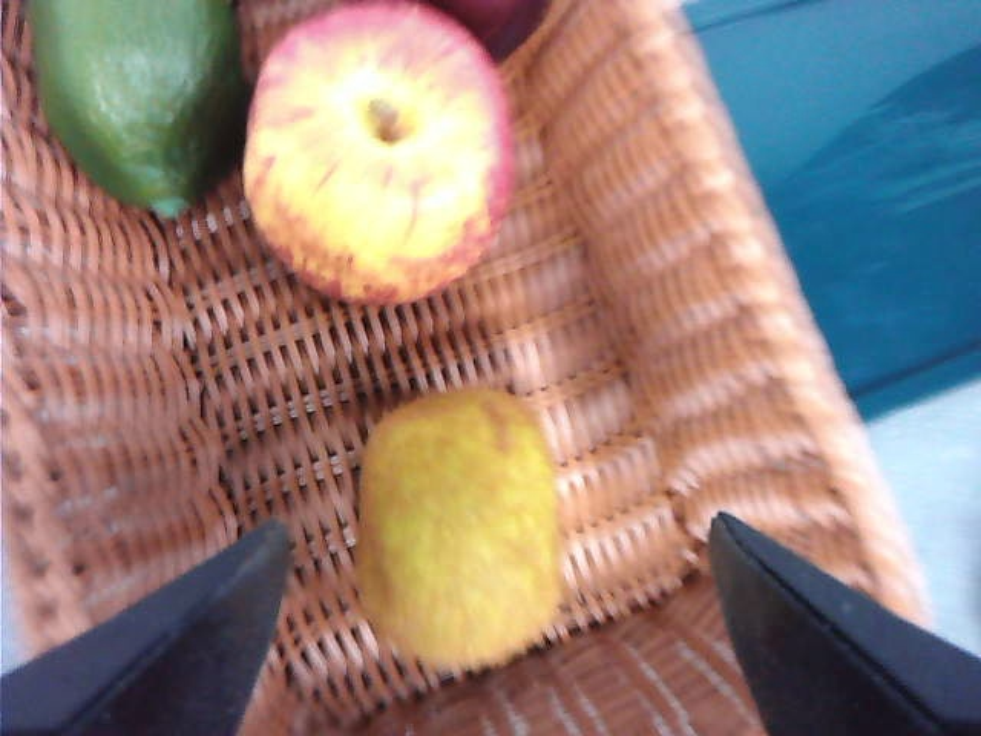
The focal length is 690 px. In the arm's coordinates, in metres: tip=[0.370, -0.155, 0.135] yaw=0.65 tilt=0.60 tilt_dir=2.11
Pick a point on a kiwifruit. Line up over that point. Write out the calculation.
Kiwifruit: pixel (457, 520)
Going straight down, the gripper lands at: (493, 537)
Offset right in the image ≈ -0.010 m
Offset up in the image ≈ 0.004 m
Image right, in the arm's axes = (cos(yaw), sin(yaw)) = (cos(0.65), sin(0.65)) = (0.796, 0.605)
Image up, in the arm's axes = (-sin(yaw), cos(yaw)) = (-0.605, 0.796)
Move = offset right × image right + offset up × image up = -0.010 × (0.796, 0.605) + 0.004 × (-0.605, 0.796) = (-0.010, -0.003) m
Target = tip + move = (0.370, -0.155) + (-0.010, -0.003) = (0.360, -0.158) m
Distance to move = √((-0.010)² + (-0.003)²) = 0.010 m
Lined up before the move (within 0.02 m)? 0.010 < 0.02, so yes
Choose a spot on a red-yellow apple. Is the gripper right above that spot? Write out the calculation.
Red-yellow apple: pixel (380, 144)
Going straight down, the gripper lands at: (493, 537)
Offset right in the image ≈ -0.029 m
Offset up in the image ≈ 0.090 m
Image right, in the arm's axes = (cos(yaw), sin(yaw)) = (cos(0.65), sin(0.65)) = (0.796, 0.605)
Image up, in the arm's axes = (-sin(yaw), cos(yaw)) = (-0.605, 0.796)
Move = offset right × image right + offset up × image up = -0.029 × (0.796, 0.605) + 0.090 × (-0.605, 0.796) = (-0.078, 0.054) m
Target = tip + move = (0.370, -0.155) + (-0.078, 0.054) = (0.292, -0.101) m
Distance to move = √((-0.078)² + 0.054²) = 0.095 m
Lined up (within 0.02 m)? 0.095 ≥ 0.02, so no
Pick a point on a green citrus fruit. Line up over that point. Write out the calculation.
Green citrus fruit: pixel (132, 94)
Going straight down, the gripper lands at: (493, 537)
Offset right in the image ≈ -0.093 m
Offset up in the image ≈ 0.111 m
Image right, in the arm's axes = (cos(yaw), sin(yaw)) = (cos(0.65), sin(0.65)) = (0.796, 0.605)
Image up, in the arm's axes = (-sin(yaw), cos(yaw)) = (-0.605, 0.796)
Move = offset right × image right + offset up × image up = -0.093 × (0.796, 0.605) + 0.111 × (-0.605, 0.796) = (-0.141, 0.032) m
Target = tip + move = (0.370, -0.155) + (-0.141, 0.032) = (0.229, -0.123) m
Distance to move = √((-0.141)² + 0.032²) = 0.145 m
Lined up before the move (within 0.02 m)? 0.145 ≥ 0.02, so no
